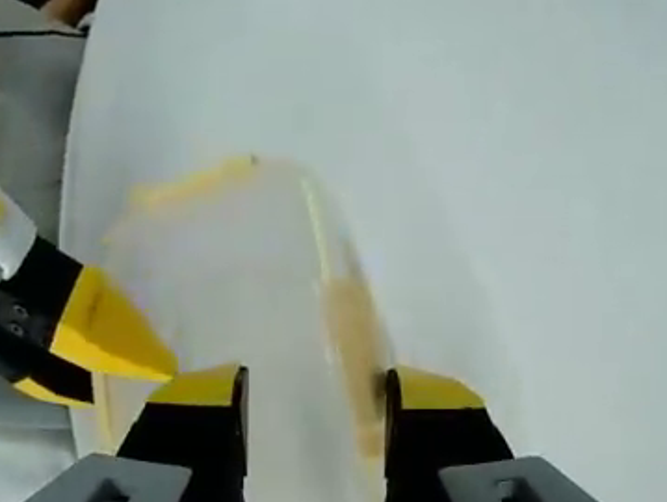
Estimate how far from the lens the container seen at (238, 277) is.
Around 22.1 centimeters
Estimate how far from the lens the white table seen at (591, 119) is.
Around 19.7 centimeters
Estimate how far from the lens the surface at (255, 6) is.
Around 28.8 centimeters
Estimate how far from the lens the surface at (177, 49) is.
Around 29.5 centimeters
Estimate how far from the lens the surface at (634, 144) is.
Around 18.6 centimeters
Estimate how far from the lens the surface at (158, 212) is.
Around 24.7 centimeters
